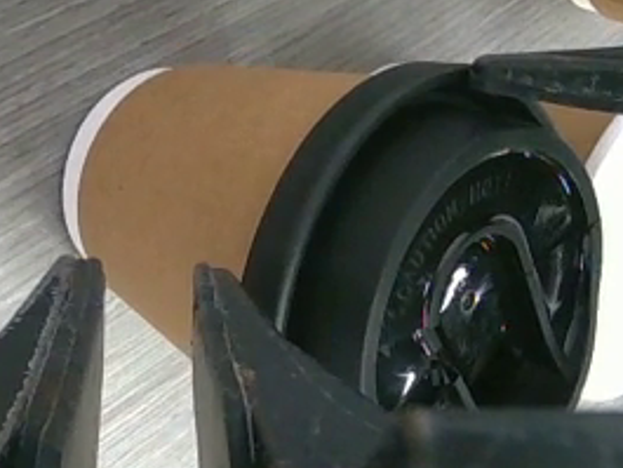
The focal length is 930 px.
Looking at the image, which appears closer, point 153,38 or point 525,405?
point 525,405

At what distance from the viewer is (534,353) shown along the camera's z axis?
7.69 inches

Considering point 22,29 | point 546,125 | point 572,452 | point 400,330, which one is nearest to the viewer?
point 572,452

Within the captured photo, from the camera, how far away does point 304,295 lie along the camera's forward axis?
159mm

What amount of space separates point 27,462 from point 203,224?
0.10 m

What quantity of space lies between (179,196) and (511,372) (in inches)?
2.96

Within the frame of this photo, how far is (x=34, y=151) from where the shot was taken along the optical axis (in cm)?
22.2

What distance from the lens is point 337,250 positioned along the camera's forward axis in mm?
157

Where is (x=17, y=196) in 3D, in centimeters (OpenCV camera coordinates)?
(-7.3, -0.9, 22.3)

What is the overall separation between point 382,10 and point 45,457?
0.23m

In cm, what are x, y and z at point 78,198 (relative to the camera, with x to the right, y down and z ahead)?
(-5.8, -0.9, 22.5)

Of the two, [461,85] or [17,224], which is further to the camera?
[17,224]

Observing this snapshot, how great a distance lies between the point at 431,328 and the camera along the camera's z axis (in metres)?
0.17

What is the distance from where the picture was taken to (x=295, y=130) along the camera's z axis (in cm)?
17.3

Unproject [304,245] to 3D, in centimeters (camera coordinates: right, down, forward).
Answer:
(-0.2, 0.2, 15.6)

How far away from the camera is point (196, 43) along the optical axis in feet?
0.81

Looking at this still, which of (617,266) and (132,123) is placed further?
(617,266)

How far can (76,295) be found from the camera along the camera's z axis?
0.12m

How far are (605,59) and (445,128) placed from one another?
0.091 ft

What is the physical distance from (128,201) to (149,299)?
2.2cm

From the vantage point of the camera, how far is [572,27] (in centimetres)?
36.8

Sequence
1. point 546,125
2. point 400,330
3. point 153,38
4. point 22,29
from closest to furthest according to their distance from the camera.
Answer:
1. point 400,330
2. point 546,125
3. point 22,29
4. point 153,38

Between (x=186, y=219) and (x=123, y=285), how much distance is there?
0.04 meters
